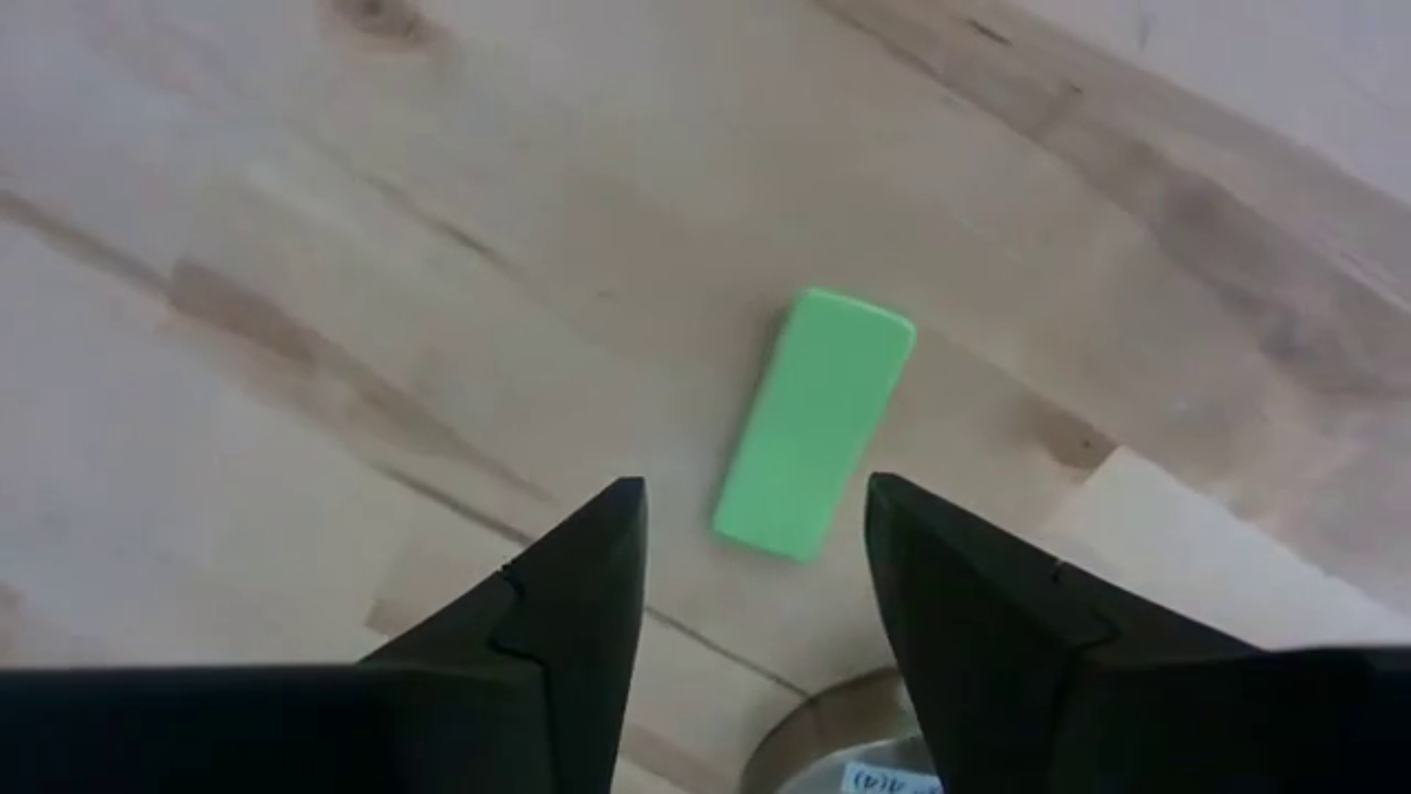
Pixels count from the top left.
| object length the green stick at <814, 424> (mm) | 52 |
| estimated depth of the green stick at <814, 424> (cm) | 13.3 |
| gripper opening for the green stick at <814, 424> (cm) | 2.2 |
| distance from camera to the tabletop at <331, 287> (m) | 0.141 |
